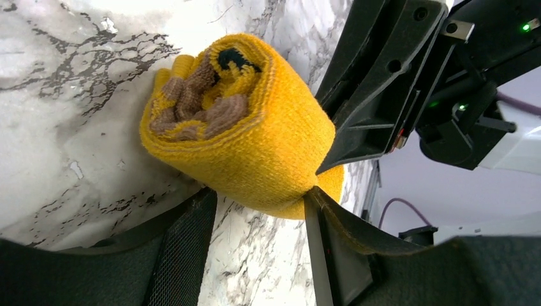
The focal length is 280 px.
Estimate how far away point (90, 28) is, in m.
0.105
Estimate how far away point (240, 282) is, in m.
0.189
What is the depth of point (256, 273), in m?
0.207
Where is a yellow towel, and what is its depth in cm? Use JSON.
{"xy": [237, 127], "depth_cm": 8.9}
